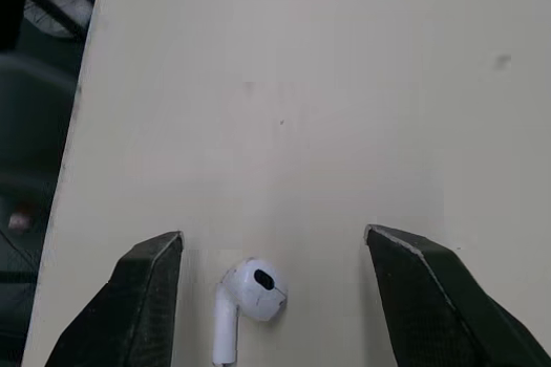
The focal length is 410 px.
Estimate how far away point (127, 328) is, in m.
0.06
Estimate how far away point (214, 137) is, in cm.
12.1
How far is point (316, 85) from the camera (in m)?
0.12
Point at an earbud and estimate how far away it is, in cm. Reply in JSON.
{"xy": [250, 288], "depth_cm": 10.8}
